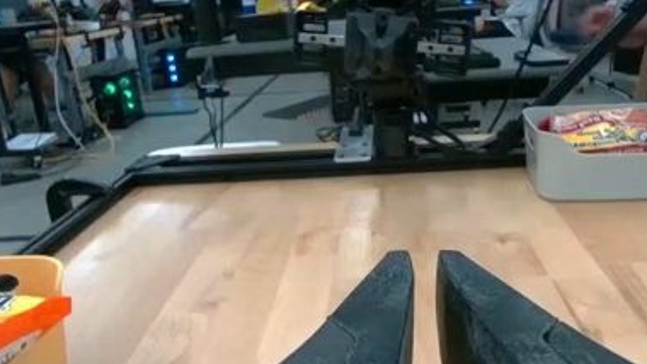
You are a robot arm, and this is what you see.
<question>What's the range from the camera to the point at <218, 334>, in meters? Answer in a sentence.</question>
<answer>The point at <218, 334> appears at a camera distance of 0.429 meters.</answer>
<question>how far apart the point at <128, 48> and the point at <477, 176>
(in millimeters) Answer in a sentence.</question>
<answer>As the crow flies, the point at <128, 48> to the point at <477, 176> is 5122 millimeters.</answer>
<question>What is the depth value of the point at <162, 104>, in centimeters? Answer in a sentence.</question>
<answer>Seen from the camera, the point at <162, 104> lies at a depth of 549.8 centimeters.</answer>
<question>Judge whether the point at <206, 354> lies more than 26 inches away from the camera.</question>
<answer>nope</answer>
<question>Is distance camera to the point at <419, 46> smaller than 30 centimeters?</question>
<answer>nope</answer>
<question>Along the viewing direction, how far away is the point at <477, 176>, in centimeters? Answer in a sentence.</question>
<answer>From the lens, the point at <477, 176> is about 70.0 centimeters away.</answer>
